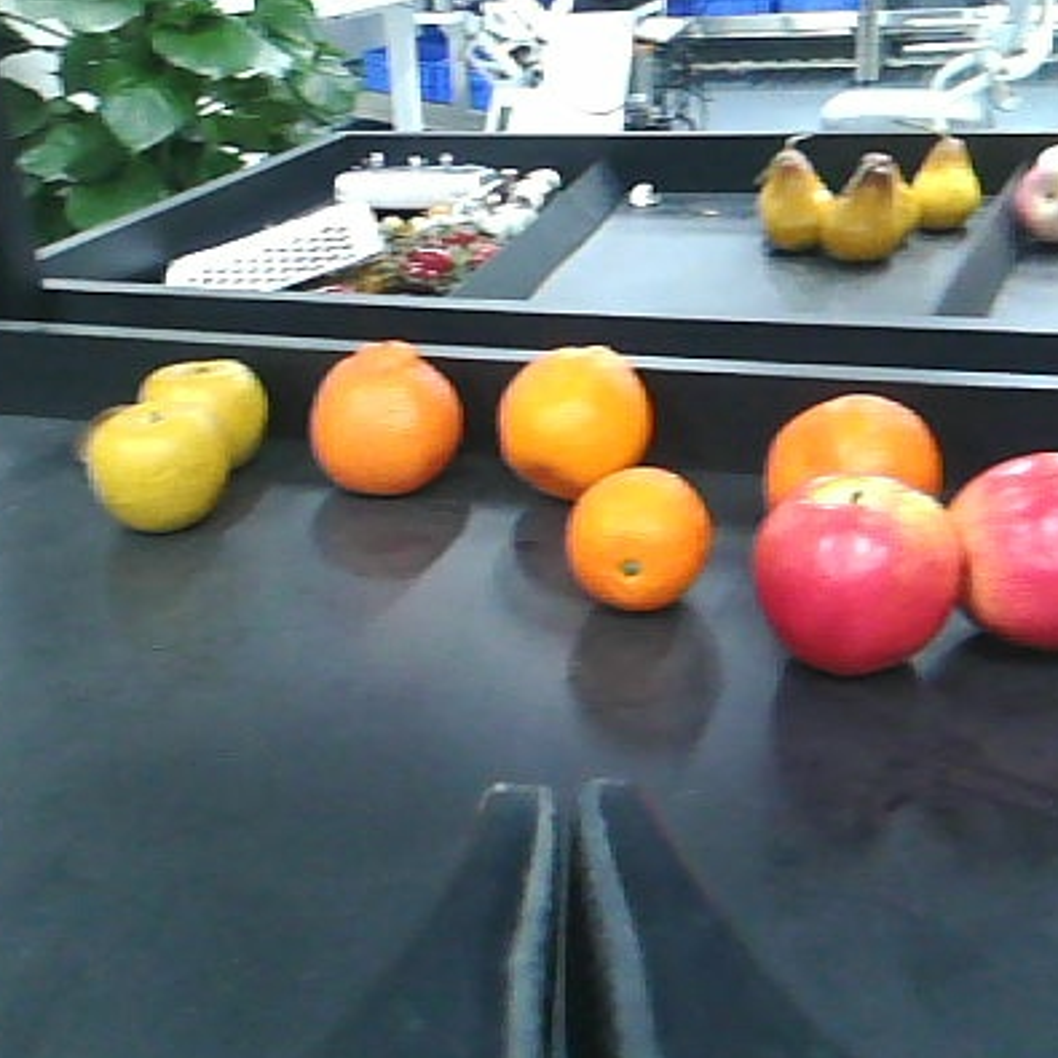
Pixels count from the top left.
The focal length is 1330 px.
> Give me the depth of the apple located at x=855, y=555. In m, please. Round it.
0.60 metres
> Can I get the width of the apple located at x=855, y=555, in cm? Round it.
9 centimetres
